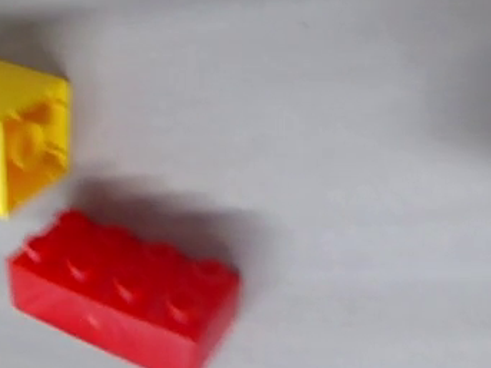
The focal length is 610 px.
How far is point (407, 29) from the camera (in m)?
0.126
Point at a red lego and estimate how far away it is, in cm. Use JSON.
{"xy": [123, 295], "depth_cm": 15.8}
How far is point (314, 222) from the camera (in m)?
0.155
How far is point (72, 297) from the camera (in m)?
0.162
